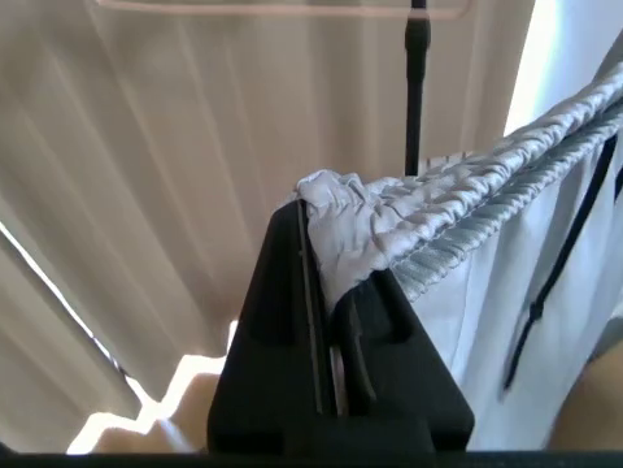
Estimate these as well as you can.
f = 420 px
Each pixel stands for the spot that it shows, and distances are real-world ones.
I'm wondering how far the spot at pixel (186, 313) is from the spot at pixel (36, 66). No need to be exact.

62 centimetres

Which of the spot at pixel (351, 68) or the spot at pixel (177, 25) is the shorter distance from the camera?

the spot at pixel (177, 25)

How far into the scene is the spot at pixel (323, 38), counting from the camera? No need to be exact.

83 centimetres

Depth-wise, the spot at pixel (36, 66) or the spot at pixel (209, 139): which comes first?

the spot at pixel (36, 66)

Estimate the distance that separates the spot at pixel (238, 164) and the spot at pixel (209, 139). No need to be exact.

9 centimetres

